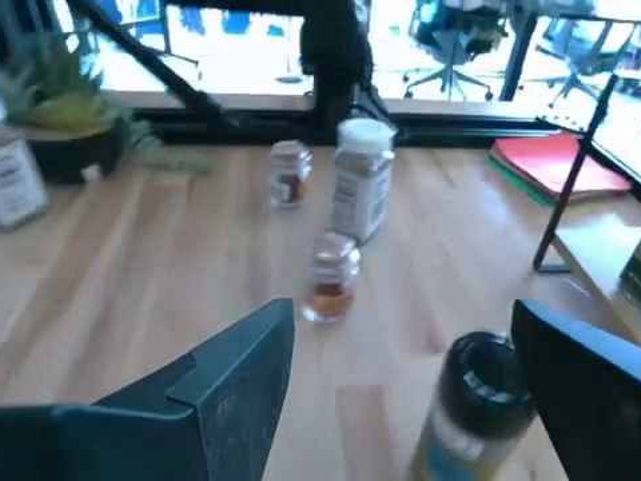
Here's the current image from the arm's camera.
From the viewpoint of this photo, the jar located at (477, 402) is 166 mm away.
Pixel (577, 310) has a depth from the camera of 348 mm.
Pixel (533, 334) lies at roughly 90 mm from the camera.
